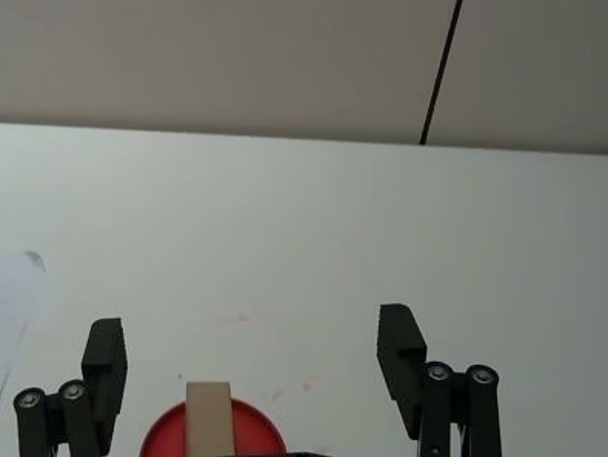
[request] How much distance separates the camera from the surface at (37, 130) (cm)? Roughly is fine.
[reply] It's roughly 44 centimeters from the lens.
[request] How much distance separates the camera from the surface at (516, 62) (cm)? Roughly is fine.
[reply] It's roughly 44 centimeters from the lens.
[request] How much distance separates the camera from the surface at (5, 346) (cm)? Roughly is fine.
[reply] It's roughly 30 centimeters from the lens.
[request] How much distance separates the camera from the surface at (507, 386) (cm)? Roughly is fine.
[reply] It's roughly 33 centimeters from the lens.
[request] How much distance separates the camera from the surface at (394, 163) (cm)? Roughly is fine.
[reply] It's roughly 46 centimeters from the lens.
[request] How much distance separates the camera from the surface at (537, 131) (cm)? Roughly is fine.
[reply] It's roughly 48 centimeters from the lens.
